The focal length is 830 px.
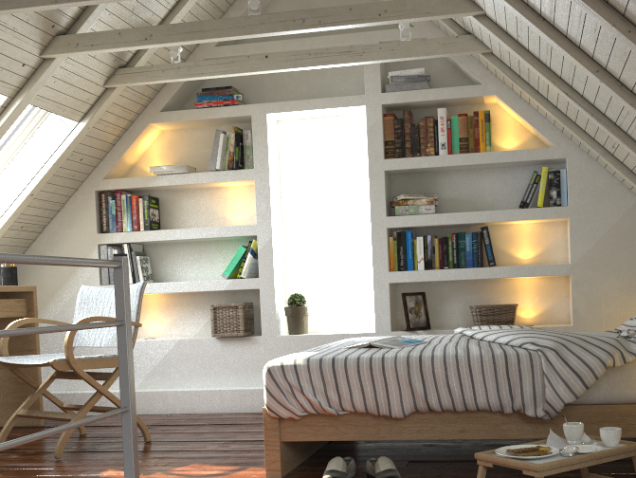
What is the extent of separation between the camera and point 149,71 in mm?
4706

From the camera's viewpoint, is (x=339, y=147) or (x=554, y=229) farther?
(x=339, y=147)

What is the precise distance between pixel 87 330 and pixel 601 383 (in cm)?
266

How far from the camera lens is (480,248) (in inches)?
187

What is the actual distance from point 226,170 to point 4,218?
1290 millimetres

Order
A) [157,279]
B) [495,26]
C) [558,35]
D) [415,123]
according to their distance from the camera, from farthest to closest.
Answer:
[157,279] → [415,123] → [495,26] → [558,35]

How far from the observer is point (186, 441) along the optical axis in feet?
13.3

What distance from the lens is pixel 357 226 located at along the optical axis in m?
5.29

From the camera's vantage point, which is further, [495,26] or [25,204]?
[25,204]

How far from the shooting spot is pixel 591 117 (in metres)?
3.58

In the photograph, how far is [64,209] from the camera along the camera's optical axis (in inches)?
212

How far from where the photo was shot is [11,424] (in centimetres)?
409

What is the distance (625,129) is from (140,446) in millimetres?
2625

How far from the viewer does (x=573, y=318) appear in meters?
4.57

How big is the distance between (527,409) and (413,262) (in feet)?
6.95

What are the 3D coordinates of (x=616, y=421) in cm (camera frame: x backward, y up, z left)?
(-280, -63, -104)

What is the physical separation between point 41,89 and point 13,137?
0.68 meters

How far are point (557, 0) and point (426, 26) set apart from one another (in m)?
2.16

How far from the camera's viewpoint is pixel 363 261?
5209mm

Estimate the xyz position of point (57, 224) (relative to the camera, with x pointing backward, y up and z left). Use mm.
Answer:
(-5401, 82, 1627)

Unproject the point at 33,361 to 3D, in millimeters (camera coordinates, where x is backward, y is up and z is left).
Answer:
(-4078, -594, 1361)

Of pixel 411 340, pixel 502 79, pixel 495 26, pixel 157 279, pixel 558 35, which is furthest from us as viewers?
pixel 157 279

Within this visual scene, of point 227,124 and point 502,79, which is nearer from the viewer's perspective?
point 502,79
